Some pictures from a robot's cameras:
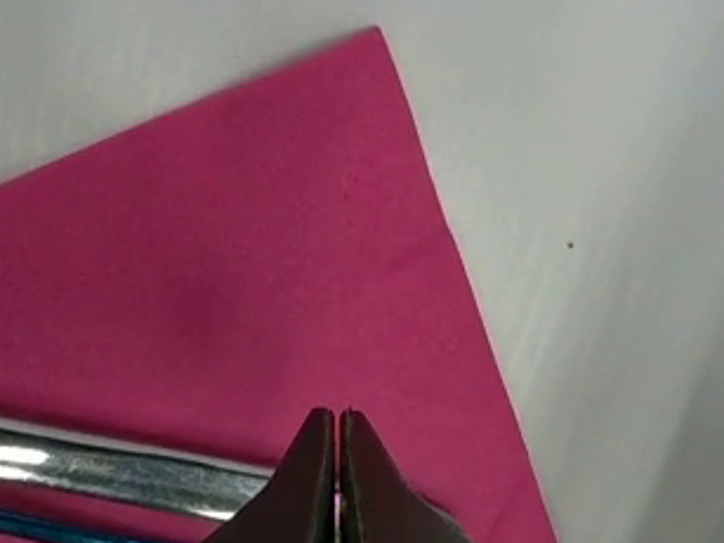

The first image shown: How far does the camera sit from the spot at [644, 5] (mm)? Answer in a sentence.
I'd estimate 198 millimetres.
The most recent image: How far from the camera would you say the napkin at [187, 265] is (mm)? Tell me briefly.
Depth: 173 millimetres.
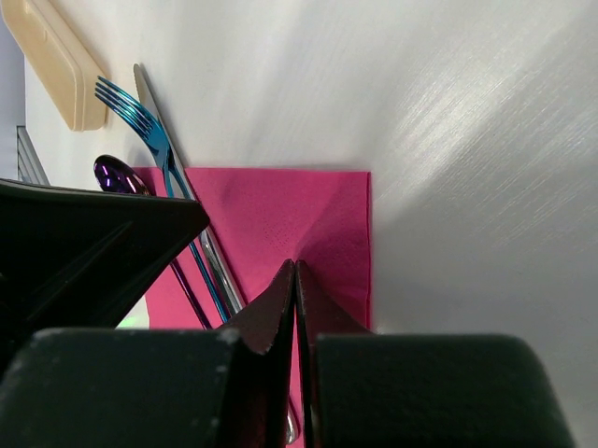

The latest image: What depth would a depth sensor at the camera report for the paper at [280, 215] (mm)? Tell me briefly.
151 millimetres.
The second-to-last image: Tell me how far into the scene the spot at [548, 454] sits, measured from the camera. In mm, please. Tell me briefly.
Around 215 millimetres.
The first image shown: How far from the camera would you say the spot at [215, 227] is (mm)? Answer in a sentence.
It's about 173 millimetres away.
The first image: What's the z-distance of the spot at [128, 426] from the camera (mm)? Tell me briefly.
Close to 175 millimetres.
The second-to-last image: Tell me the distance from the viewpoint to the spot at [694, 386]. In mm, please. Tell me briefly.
Depth: 227 millimetres.
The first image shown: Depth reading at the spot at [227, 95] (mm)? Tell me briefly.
169 millimetres.
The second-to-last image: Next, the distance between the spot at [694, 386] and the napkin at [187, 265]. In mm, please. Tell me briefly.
About 130 millimetres apart.
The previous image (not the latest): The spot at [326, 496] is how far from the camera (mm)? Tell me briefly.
Estimated at 109 millimetres.
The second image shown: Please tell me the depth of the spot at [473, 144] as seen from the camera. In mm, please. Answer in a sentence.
It's 95 millimetres away.
